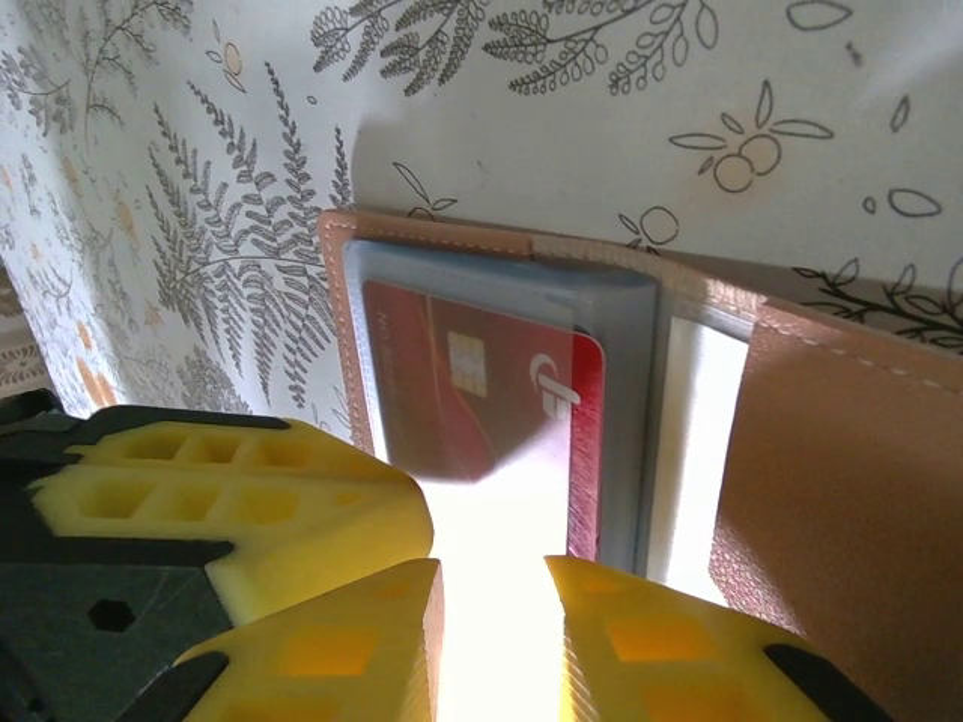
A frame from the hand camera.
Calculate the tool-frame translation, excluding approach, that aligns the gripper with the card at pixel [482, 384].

left by 0.2 cm, up by 2.3 cm

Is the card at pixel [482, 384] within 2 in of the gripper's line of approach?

yes

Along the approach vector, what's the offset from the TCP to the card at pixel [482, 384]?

2.5 cm

